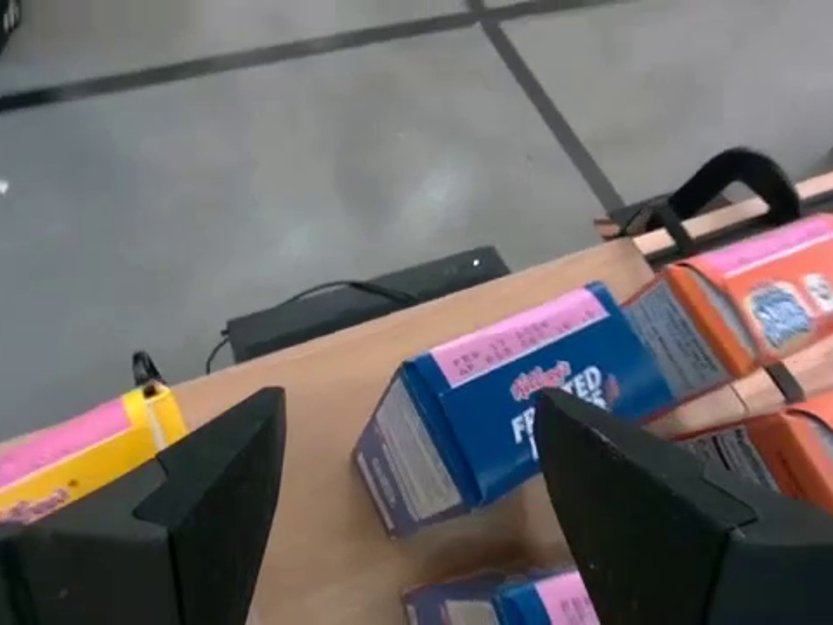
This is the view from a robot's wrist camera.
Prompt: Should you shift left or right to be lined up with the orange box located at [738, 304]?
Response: right

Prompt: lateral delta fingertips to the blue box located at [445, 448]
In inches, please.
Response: right 0.4 inches

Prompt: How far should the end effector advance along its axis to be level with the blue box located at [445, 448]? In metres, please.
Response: 0.030 metres

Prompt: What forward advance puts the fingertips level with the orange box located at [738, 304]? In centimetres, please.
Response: 6.4 centimetres

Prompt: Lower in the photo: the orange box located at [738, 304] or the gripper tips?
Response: the gripper tips

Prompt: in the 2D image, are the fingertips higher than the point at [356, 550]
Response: yes

